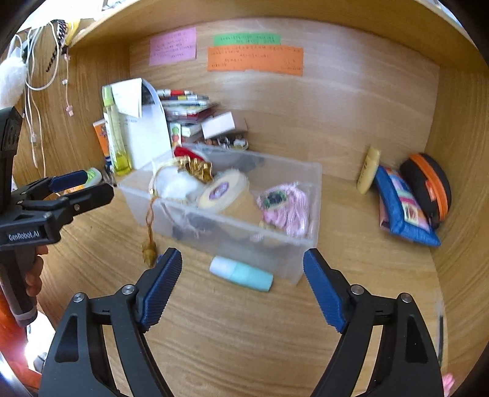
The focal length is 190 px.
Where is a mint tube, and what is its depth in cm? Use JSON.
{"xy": [241, 273], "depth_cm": 19.6}
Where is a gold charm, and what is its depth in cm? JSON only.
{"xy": [149, 251], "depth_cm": 21.0}
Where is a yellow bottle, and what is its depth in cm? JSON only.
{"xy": [114, 137], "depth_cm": 33.4}
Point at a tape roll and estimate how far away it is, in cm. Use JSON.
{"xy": [221, 190], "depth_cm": 21.9}
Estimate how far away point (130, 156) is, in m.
0.400
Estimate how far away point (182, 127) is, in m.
0.338
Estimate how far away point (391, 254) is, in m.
0.220
